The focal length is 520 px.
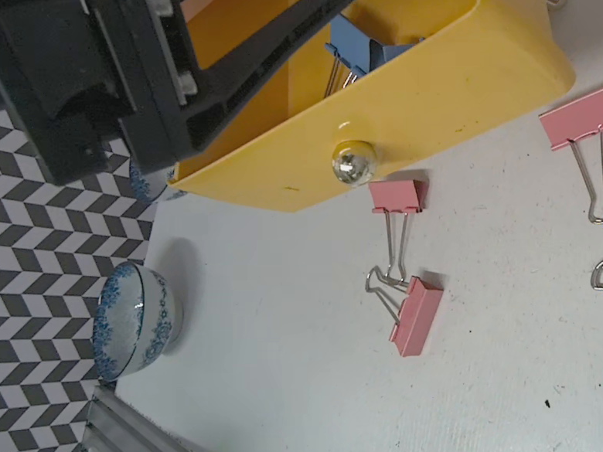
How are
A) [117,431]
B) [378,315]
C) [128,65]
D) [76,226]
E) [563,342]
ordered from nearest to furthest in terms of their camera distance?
[128,65] < [563,342] < [378,315] < [117,431] < [76,226]

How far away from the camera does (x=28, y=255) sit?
29.70 inches

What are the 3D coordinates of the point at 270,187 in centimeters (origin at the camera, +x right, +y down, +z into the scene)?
(-1.3, -2.1, 31.8)

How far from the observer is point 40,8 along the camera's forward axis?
0.14m

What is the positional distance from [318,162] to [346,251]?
16.6 centimetres

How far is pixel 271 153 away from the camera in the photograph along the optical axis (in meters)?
0.28

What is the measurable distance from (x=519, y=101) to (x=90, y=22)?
0.17 m

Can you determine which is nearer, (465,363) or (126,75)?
(126,75)

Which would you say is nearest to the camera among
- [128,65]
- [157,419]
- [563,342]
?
[128,65]

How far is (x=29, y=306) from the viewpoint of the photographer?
0.76m

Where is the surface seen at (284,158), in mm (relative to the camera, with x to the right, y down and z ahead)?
(-5, -33, 283)

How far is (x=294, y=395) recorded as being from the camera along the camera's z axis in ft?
1.53

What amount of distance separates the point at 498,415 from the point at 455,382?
1.41 inches

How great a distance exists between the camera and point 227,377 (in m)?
0.55

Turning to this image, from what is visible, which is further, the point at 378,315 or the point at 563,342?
the point at 378,315

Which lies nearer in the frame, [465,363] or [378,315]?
[465,363]

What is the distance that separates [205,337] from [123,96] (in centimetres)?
44.9

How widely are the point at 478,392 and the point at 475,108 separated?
187 millimetres

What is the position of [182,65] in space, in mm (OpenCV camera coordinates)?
(-32, -45, 166)

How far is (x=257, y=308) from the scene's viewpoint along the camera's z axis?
52.3cm

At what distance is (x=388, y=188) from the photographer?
0.40 m

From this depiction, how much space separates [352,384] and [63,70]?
12.67 inches

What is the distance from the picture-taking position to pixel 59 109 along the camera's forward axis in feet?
0.51
